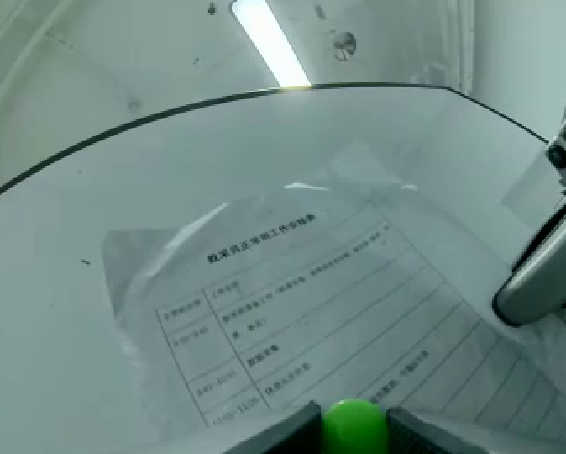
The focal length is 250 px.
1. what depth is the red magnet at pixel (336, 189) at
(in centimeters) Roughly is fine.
Not in this picture
